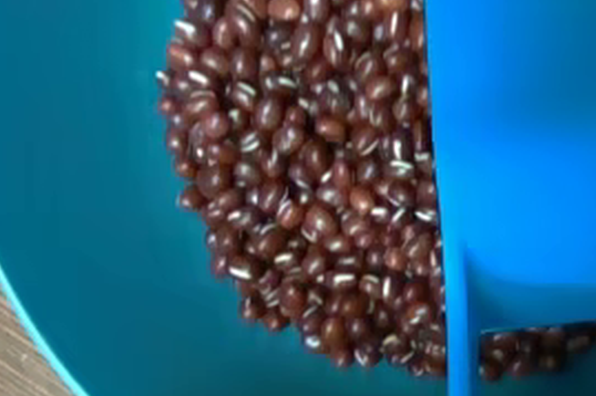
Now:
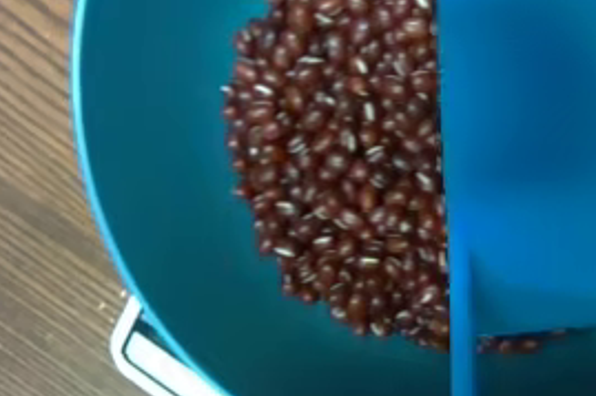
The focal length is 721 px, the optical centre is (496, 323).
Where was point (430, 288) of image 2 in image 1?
[422, 307]
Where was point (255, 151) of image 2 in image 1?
[201, 152]
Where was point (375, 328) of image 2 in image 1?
[359, 356]
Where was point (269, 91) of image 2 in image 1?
[207, 80]
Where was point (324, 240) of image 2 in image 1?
[287, 257]
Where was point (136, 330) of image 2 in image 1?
hidden
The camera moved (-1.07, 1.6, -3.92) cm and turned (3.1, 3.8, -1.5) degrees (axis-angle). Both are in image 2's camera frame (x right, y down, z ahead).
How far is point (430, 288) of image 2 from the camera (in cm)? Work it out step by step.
Same point in image 1: (422, 307)
Lens distortion: small
Without the rotation = (422, 307) rotated by (-3.1, -3.8, 1.5) degrees = (373, 343)
Shift in x = 373 - 430 = -57 px
Pixels from centre = 373 - 496 = -123 px
Depth = (focal length * move right - pixels from centre * move ahead) / shift = (721 * (-1.07) - (-123) * (-3.92)) / (-57) = (-771.47 - 482.16) / (-57) = -1253.63 / (-57) = 22.0 cm
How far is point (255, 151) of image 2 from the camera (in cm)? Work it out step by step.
Same point in image 1: (201, 152)
Lens distortion: small
Without the rotation = (201, 152) rotated by (-3.1, -3.8, 1.5) degrees = (152, 180)
Shift in x = 152 - 255 = -103 px
Pixels from centre = 152 - 496 = -344 px
Depth = (focal length * move right - pixels from centre * move ahead) / shift = (721 * (-1.07) - (-344) * (-3.92)) / (-103) = (-771.47 - 1348.48) / (-103) = -2119.95 / (-103) = 20.6 cm
